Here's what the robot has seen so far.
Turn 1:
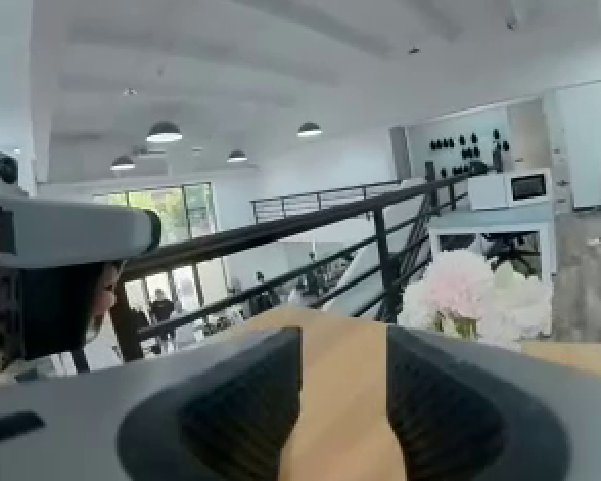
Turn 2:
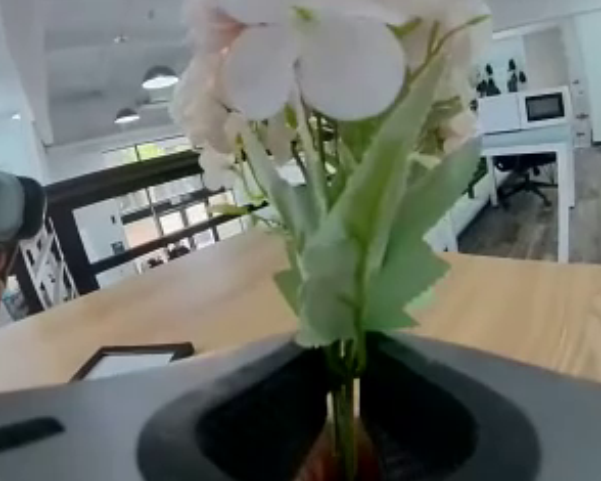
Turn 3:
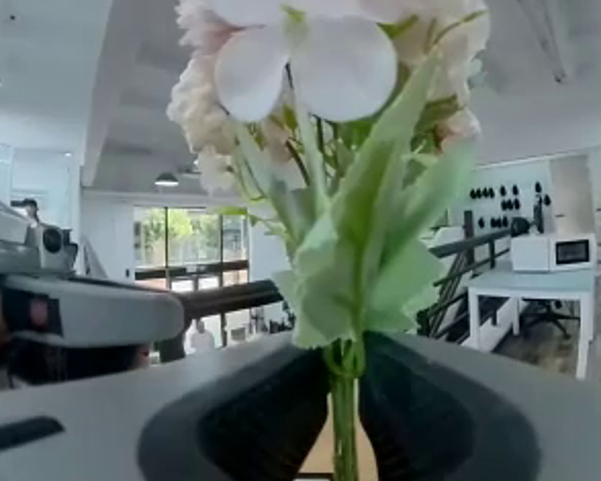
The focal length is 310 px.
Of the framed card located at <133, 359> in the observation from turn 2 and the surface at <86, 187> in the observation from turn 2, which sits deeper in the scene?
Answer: The surface at <86, 187> in the observation from turn 2.
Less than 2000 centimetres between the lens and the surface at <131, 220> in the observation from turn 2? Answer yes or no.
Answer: Yes.
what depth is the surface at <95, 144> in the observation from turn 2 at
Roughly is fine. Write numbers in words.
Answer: Six hundred thirty-one centimetres.
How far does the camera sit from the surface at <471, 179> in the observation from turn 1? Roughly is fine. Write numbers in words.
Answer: One hundred ninety-nine centimetres.
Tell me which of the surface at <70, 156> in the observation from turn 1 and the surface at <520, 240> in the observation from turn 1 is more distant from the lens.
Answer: The surface at <70, 156> in the observation from turn 1.
